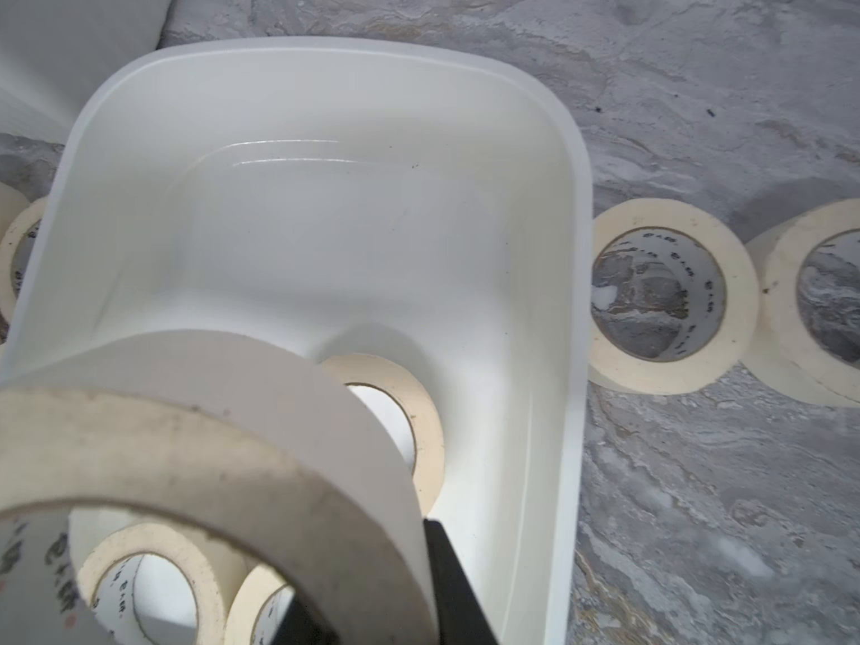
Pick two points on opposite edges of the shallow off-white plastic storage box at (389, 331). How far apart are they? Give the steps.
Real size ≈ 34.2 cm
Endpoints: (41, 229), (585, 389)
Size in the image = √((585 − 41)² + (389 − 229)²) = 567 px
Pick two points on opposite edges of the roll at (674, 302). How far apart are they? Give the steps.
Real size ≈ 11.9 cm
Endpoints: (672, 394), (677, 201)
Size in the image = √((677 − 672)² + (394 − 201)²) = 193 px
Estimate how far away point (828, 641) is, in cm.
23.4
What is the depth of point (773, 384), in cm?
25.1
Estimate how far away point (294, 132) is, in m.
0.324
